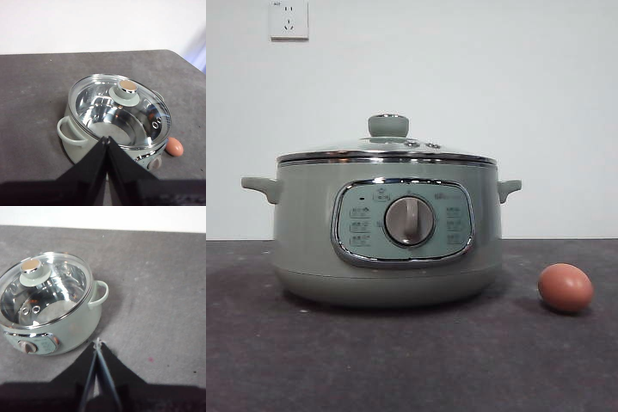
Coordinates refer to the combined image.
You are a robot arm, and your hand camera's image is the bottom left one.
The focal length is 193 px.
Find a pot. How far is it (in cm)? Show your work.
Pixel: (74, 328)
Opposite edges: (7, 339), (89, 267)
Size in the image = sqrt((89 - 7)**2 + (339 - 267)**2) = 109 px
Physical size ~ 23.8 cm
Distance from the camera = focal length * physical size / size in the image = 193 * 23.8 / 109 = 42.1 cm
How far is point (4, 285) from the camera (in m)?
0.46
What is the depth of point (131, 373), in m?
0.09
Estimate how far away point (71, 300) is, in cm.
54.4
